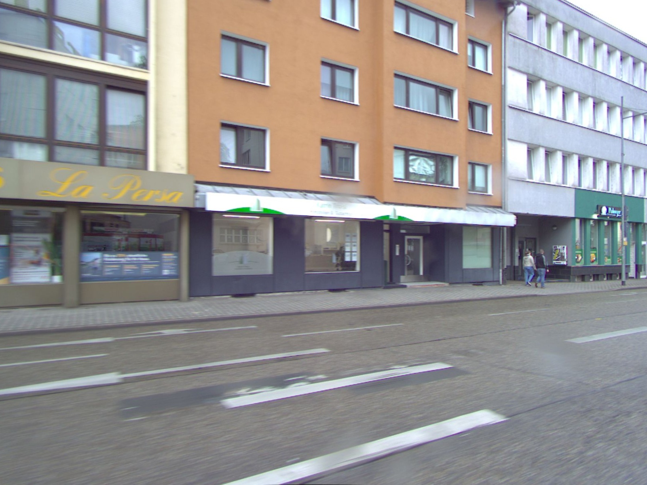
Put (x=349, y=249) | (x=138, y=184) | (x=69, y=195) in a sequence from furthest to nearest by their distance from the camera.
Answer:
1. (x=349, y=249)
2. (x=138, y=184)
3. (x=69, y=195)

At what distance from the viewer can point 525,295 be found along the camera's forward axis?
15036mm

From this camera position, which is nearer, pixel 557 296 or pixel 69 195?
pixel 69 195

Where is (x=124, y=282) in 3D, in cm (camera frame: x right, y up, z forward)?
(-563, -109, 1114)

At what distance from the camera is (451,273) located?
58.6 ft

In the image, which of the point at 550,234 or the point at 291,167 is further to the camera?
the point at 550,234

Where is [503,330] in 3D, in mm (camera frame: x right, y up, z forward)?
(3462, -1638, 7727)

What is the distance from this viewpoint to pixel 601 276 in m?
24.5

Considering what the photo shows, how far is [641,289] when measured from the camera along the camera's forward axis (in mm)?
17784

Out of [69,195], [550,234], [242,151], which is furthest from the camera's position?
[550,234]

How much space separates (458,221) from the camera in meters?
18.1

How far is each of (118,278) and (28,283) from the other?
2.06 m

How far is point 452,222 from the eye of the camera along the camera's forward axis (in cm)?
1796

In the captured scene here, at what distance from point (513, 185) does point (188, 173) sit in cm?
1573

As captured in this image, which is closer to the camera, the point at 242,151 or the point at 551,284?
the point at 242,151

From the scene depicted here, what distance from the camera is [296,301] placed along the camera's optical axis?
11945 mm

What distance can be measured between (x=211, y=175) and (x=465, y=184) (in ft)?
37.9

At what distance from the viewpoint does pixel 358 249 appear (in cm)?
1543

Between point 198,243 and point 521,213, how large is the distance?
755 inches

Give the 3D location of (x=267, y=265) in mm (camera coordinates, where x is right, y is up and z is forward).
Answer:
(-1908, -757, 13617)

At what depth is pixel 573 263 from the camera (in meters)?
22.9

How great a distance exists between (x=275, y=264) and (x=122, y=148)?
573cm

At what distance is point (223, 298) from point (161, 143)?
15.7 feet
